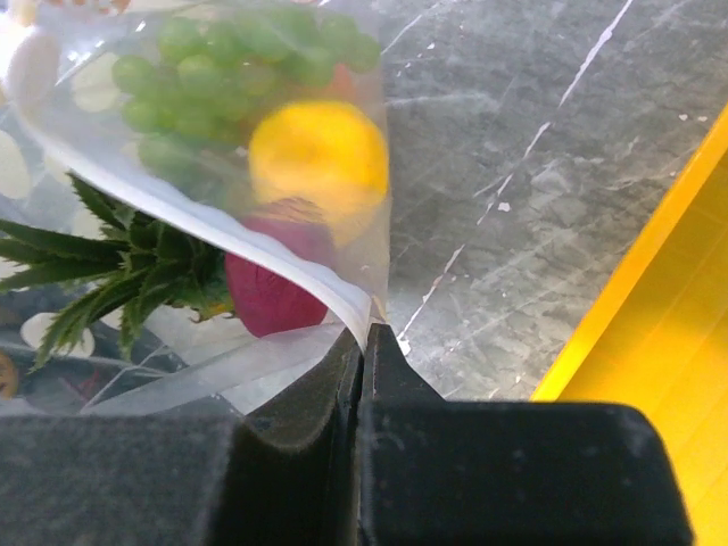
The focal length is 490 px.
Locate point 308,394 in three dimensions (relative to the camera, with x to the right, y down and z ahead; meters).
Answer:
(-0.010, 0.022, 0.089)

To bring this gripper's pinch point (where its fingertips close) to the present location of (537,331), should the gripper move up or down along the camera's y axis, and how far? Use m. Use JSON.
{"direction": "down", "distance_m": 0.022}

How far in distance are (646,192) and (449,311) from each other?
0.491ft

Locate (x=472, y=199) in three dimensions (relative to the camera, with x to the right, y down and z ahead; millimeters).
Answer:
(77, -51, 343)

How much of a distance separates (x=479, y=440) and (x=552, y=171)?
325 millimetres

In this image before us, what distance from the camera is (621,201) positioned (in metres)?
0.309

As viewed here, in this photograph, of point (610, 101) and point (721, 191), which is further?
point (610, 101)

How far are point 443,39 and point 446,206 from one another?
119 millimetres

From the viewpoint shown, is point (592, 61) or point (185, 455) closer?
point (185, 455)

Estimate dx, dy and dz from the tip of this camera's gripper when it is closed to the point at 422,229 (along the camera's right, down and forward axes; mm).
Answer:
(40, -50, 207)

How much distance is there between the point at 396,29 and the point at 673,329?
0.923ft

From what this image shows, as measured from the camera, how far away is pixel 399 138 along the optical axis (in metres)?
0.361

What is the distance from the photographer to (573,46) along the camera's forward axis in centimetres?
31.7

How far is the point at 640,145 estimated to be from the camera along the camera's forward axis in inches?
11.99

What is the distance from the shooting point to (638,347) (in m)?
0.306

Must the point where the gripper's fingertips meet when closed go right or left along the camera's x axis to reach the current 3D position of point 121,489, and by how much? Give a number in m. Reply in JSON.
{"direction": "left", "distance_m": 0.017}

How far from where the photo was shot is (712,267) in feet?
0.953

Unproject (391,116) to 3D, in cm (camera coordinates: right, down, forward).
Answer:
(2.1, -11.5, 36.2)

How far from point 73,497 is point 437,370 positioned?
0.336m

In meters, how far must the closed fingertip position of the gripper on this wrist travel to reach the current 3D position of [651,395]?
0.245

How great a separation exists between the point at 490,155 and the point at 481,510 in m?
0.333

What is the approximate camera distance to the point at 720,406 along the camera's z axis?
11.44 inches

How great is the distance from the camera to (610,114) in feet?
1.018

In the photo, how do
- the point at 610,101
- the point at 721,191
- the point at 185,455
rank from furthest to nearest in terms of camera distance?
1. the point at 610,101
2. the point at 721,191
3. the point at 185,455

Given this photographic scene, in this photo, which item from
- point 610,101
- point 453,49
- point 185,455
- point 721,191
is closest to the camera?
point 185,455

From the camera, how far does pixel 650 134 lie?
0.303m
